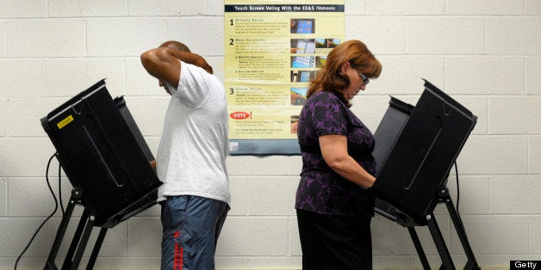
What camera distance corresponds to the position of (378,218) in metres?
2.70

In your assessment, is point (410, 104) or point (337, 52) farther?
point (410, 104)

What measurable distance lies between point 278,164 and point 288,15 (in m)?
0.73

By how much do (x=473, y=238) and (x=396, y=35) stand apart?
107 cm

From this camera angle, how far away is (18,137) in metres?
2.70

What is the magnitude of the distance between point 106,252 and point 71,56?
98cm

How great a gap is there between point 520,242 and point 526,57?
3.00 ft

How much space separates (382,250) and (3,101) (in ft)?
6.57

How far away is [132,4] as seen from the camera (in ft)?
8.89

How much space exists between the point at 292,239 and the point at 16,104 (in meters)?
1.51

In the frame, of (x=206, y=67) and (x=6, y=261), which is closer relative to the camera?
(x=206, y=67)

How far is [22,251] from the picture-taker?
104 inches

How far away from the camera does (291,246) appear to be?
269 cm

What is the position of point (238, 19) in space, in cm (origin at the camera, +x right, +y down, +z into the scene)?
(-16, -56, 268)

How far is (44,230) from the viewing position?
2697 millimetres

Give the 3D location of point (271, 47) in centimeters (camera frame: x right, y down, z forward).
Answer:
(1, -43, 268)

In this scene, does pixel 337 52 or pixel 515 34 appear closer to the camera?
pixel 337 52

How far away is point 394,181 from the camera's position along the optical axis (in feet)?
6.07

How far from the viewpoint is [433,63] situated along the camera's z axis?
8.88 feet

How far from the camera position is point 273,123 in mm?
2672

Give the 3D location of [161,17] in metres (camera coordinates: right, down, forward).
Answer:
(-0.54, -0.58, 2.71)
